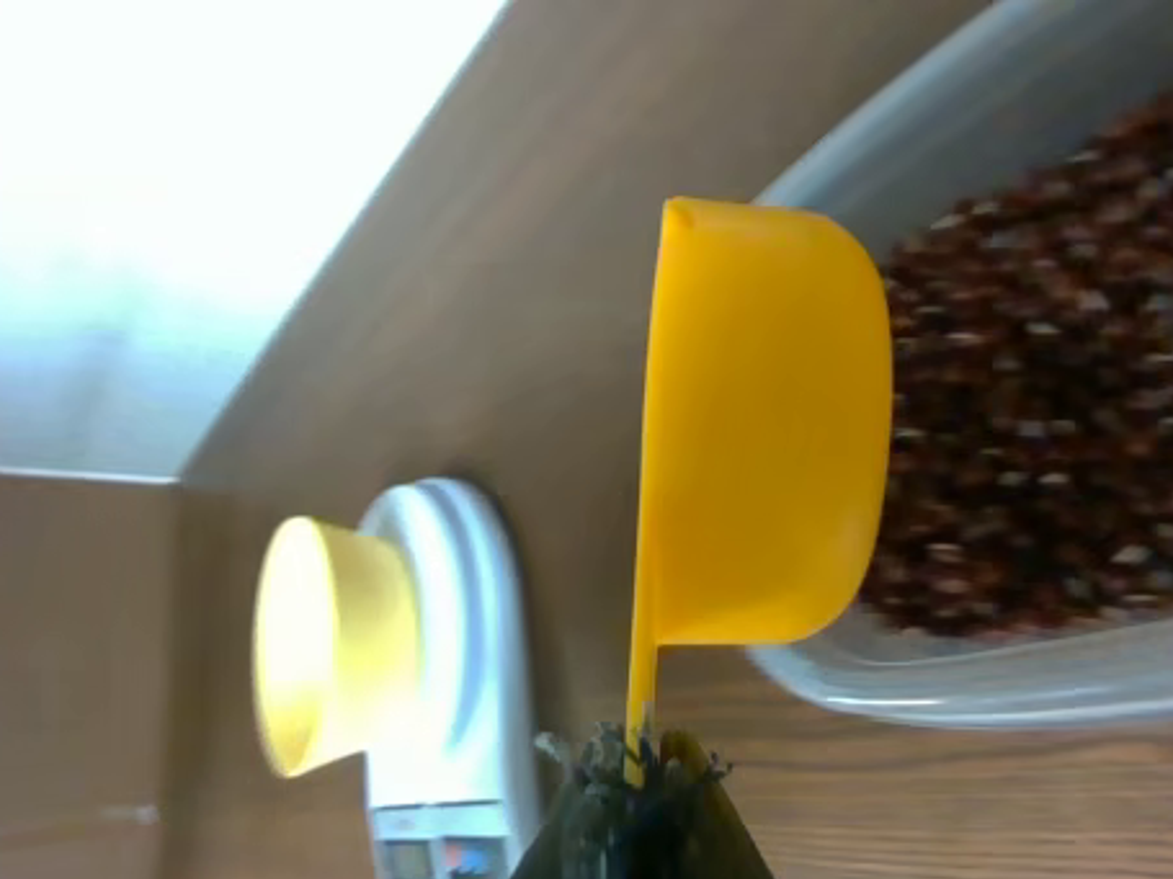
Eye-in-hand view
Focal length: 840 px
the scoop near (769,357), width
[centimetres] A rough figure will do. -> Approximately 3 centimetres.
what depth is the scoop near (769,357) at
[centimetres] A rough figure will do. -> I'd estimate 10 centimetres.
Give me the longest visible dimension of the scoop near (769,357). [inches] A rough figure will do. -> 2 inches or so.
